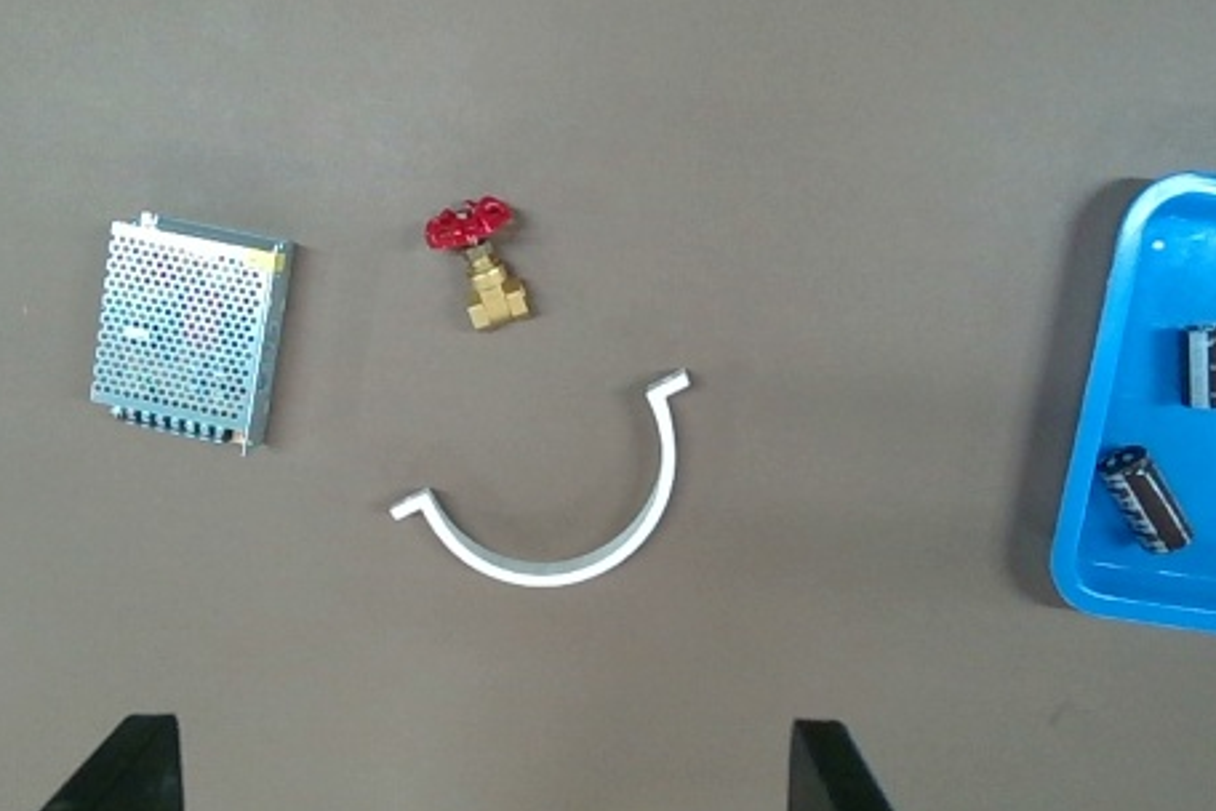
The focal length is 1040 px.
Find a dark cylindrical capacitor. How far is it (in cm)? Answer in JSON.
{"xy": [1132, 473], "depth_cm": 60.5}
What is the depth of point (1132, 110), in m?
0.603
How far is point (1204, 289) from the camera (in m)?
0.614
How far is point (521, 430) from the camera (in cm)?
64.8
